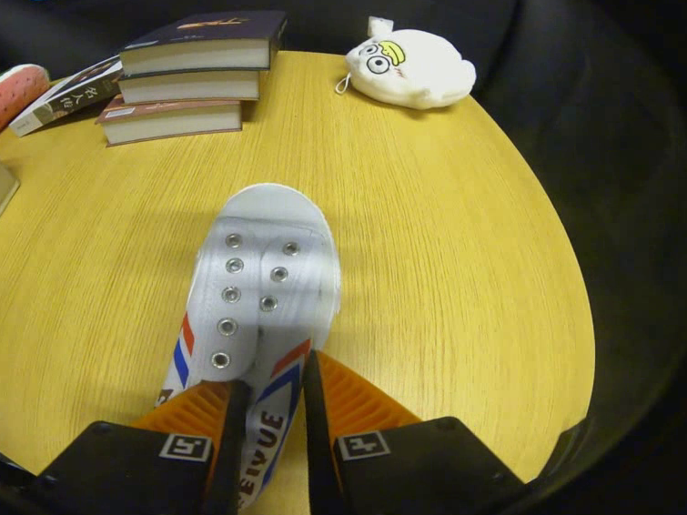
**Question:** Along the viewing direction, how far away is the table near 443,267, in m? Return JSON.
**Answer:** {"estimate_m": 0.22}

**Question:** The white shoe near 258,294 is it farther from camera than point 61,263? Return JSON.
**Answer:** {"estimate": false}

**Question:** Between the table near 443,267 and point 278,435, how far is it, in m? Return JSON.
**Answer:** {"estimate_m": 0.17}

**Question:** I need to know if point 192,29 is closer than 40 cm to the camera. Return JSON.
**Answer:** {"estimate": true}

